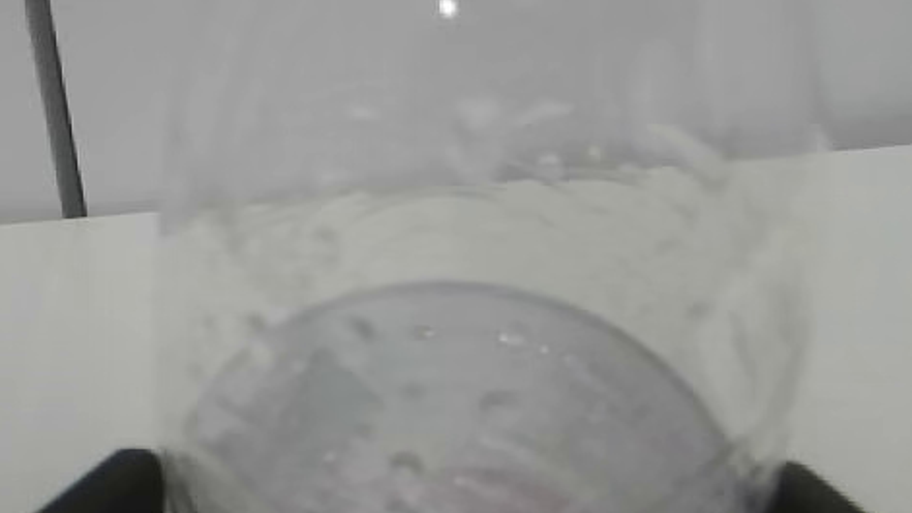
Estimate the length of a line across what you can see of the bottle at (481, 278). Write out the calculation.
Physical span ≈ 23.7 cm
Endpoints: (163, 278), (804, 278)
Apparent span = 804 − 163 = 641 px
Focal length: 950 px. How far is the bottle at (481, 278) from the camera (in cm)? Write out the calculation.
Distance = focal length × physical span / apparent span = 950 × 23.7 / 641 = 35.1 cm
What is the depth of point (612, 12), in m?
0.38
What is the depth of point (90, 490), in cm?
10.4
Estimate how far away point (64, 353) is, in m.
0.30
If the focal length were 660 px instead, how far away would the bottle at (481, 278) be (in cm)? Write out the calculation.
Distance = focal length × physical span / apparent span = 660 × 23.7 / 641 = 24.4 cm
